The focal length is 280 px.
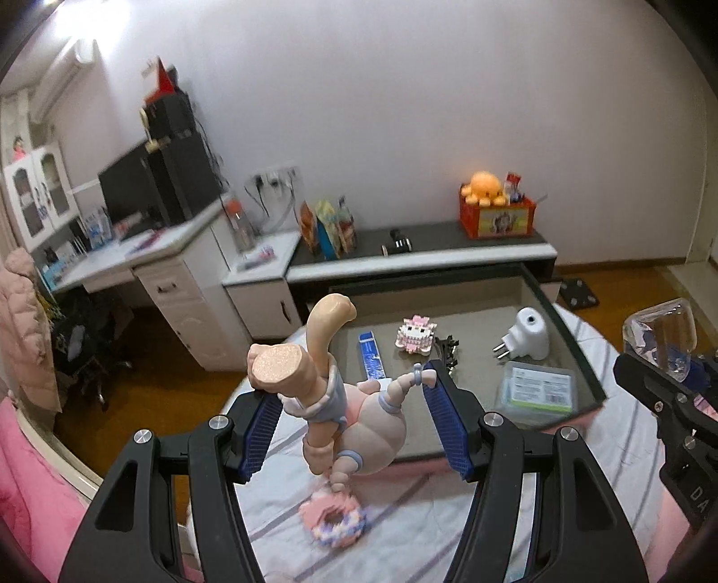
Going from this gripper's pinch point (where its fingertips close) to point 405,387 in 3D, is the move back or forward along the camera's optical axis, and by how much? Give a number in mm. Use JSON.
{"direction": "back", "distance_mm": 27}

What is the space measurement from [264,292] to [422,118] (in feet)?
3.39

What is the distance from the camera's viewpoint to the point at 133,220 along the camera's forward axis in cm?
126.4

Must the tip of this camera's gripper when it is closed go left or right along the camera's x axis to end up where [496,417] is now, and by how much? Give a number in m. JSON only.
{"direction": "right", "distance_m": 0.047}

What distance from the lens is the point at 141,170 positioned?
974mm

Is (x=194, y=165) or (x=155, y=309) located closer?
(x=194, y=165)

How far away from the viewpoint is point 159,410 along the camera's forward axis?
43.88 inches

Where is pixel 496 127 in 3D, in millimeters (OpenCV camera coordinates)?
(667, -778, 976)

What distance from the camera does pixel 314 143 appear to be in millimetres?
1099

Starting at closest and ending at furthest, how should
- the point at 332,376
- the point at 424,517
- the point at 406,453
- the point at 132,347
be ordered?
the point at 332,376
the point at 424,517
the point at 406,453
the point at 132,347

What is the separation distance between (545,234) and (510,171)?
45.9 cm

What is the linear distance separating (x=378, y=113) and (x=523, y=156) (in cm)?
73.3

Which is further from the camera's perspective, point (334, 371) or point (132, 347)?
point (132, 347)

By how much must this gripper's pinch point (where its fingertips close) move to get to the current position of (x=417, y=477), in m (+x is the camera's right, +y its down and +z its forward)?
(0.061, 0.136, 0.083)

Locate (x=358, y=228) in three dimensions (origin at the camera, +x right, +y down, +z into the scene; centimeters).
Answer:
(2.9, -33.4, 135.2)

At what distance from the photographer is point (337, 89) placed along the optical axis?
36.89 inches

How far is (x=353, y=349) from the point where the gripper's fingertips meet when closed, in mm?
224

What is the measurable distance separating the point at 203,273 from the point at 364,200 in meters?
0.79

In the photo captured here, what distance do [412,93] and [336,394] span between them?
126.0 centimetres

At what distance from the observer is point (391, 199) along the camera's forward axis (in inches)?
49.27

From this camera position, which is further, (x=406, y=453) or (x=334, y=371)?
(x=406, y=453)

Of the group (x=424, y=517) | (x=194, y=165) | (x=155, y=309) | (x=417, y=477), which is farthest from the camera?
(x=155, y=309)

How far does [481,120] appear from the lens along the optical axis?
0.97 metres

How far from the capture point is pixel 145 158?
0.79 m

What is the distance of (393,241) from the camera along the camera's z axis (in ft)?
3.93

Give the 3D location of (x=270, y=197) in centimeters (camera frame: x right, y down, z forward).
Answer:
(-40.2, -48.0, 125.6)

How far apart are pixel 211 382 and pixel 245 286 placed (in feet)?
1.86
